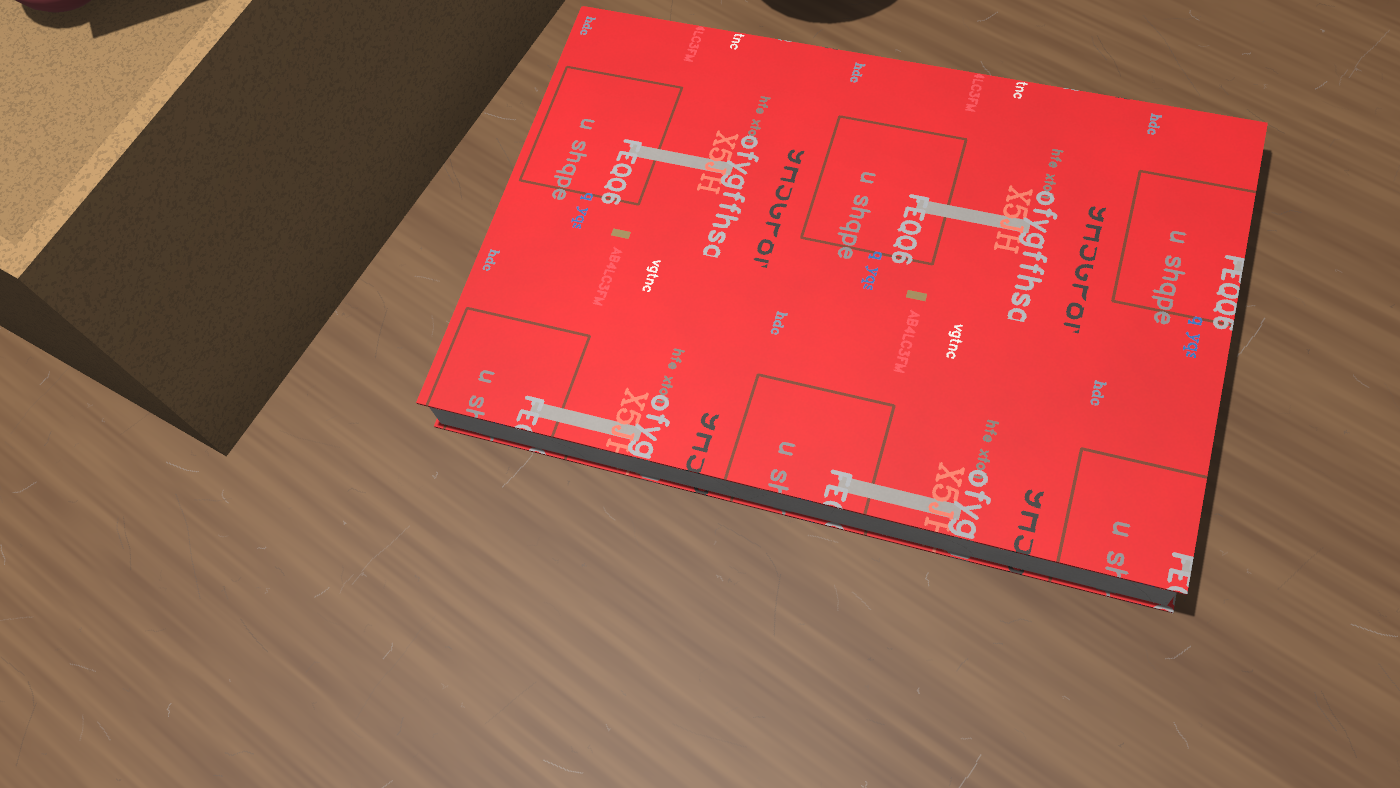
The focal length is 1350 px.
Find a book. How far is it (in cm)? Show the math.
Location: (866, 298)
Opposite edges: (483, 241), (1225, 368)
Size in pixels = √((1225 - 483)² + (368 - 241)²) = 753 px
True size ≈ 23.4 cm
Distance = focal length × true size / size in pixels = 1350 × 23.4 / 753 = 42.0 cm
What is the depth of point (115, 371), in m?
0.400
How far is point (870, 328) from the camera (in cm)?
41.4
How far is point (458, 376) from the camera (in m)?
0.423
